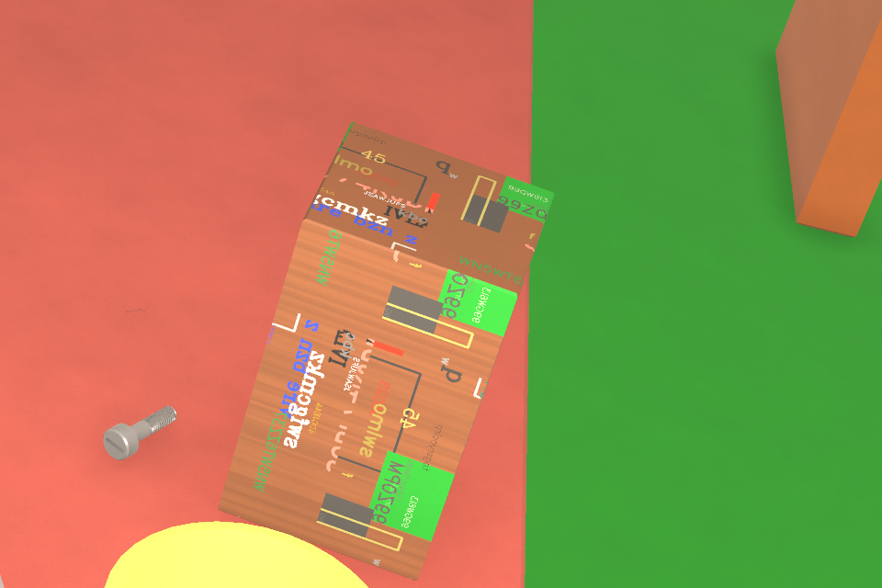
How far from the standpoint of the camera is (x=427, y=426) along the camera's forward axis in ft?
3.001

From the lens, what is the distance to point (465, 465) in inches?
39.64

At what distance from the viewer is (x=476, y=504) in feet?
3.250

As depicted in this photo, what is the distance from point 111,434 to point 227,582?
0.523ft

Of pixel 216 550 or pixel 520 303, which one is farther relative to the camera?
pixel 520 303

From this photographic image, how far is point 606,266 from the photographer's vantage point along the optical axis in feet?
8.823

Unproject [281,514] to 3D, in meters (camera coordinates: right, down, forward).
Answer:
(-0.053, 0.073, 0.946)

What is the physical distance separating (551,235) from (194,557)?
1922mm

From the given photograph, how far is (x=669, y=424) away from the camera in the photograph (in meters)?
2.514

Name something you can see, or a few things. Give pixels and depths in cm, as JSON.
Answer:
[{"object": "bolt", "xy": [130, 436], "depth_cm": 95.4}]

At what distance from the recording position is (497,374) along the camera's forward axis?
3.462ft

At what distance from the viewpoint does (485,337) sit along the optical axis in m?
0.892

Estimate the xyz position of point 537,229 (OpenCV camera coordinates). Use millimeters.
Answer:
(31, -21, 914)

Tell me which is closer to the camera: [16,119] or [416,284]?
[416,284]

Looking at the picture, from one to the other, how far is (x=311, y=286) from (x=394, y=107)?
0.301 metres

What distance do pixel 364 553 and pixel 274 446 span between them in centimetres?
4.9

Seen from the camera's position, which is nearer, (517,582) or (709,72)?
(517,582)

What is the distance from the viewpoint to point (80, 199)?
107.3cm
